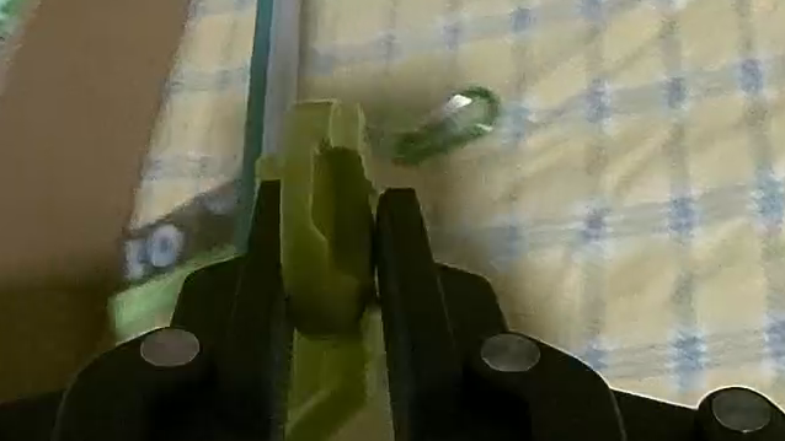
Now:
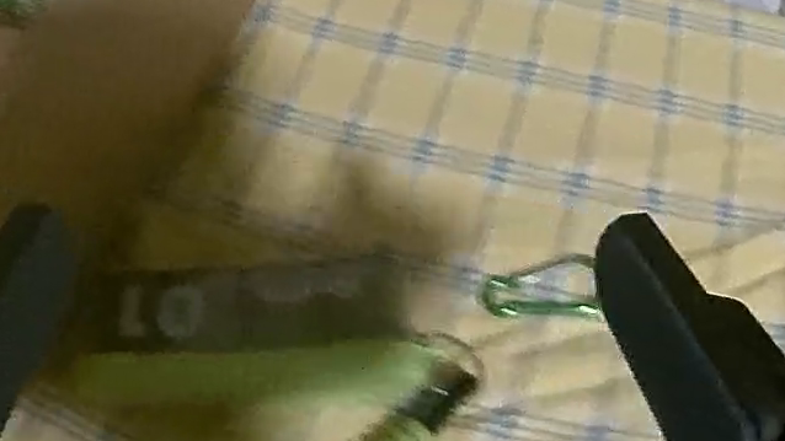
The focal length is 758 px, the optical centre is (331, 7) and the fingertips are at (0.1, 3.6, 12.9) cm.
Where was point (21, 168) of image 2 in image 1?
[20, 192]
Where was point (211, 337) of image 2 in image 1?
[188, 254]
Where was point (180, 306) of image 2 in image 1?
[163, 242]
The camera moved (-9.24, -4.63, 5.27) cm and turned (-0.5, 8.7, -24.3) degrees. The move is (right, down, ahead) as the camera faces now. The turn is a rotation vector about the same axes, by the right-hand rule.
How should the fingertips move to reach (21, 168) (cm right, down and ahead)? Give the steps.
Match in image 1: (20, 192)
Lens distortion: too large to triangulate
Depth ≈ 19.9 cm
Right of the camera ≈ -8.8 cm
Down from the camera ≈ 4.6 cm
From the fingertips = (right, down, depth) − fingertips = (-8.8, 4.6, 19.9) − (0.1, 3.6, 12.9) = (-8.9, 1.0, 7.0) cm
If I closed now, would that point be between the fingertips? no
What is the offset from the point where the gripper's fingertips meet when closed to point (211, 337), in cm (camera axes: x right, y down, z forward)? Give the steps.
Match in image 1: (188, 254)
Lens distortion: large, but it mostly cancels out here
Corrected for the turn = (188, 254) rotated by (0.5, -8.7, 24.3) degrees = (-26, 150)
Parallax in x = -26 − 211 = -237 px
Pixels from centre = -26 − 331 = -357 px
Depth = (focal length × move right − pixels from centre × move ahead) / parallax = (758 × (-9.24) − (-357) × 5.27) / (-237) = (-7003.92 − (-1881.39)) / (-237) = -5122.53 / (-237) = 21.6 cm
Right of the camera ≈ -3.7 cm
Down from the camera ≈ 10.2 cm
From the fingertips = (right, down, depth) − fingertips = (-3.7, 10.2, 21.6) − (0.1, 3.6, 12.9) = (-3.8, 6.6, 8.7) cm
If I closed now, would that point be between the fingertips? no
